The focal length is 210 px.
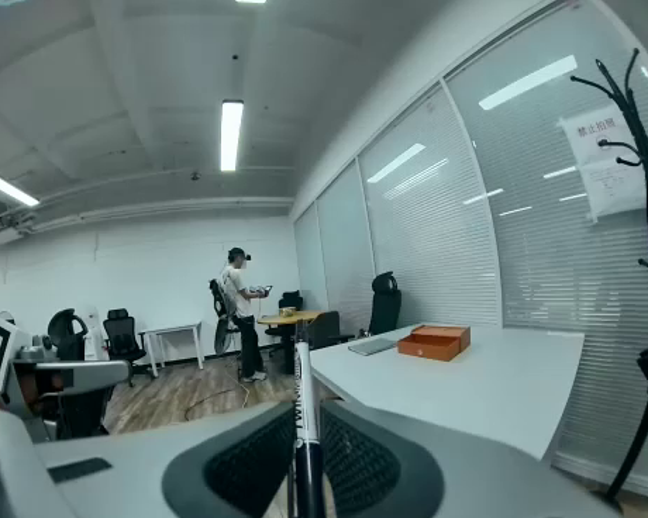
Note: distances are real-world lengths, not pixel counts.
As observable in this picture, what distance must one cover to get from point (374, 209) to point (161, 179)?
12.843ft

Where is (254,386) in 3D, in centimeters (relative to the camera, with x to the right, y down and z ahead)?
(-83.1, 151.7, 217.5)

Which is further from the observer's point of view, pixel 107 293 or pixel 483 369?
pixel 107 293

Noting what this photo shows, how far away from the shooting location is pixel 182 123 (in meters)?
2.625

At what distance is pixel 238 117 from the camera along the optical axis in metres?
1.933

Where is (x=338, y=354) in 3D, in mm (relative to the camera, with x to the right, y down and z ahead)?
(79, 466, 982)

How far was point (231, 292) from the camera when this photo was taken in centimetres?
230.8

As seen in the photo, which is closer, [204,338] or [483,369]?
[483,369]

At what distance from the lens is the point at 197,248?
11.752 feet

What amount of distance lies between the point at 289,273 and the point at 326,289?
1297mm

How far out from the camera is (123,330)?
8.049 ft

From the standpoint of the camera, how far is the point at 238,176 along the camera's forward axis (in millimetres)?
3946

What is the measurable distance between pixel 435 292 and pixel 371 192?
3.685 feet

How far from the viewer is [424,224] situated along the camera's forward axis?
1522mm

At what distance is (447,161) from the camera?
130.2cm

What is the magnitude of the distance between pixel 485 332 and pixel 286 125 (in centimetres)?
371.9

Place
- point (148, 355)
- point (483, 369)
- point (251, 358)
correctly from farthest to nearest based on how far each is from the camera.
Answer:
1. point (148, 355)
2. point (251, 358)
3. point (483, 369)

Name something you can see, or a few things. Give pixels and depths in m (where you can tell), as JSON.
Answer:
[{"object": "slim black-and-white pen", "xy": [300, 451], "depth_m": 0.075}, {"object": "box", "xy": [435, 342]}]
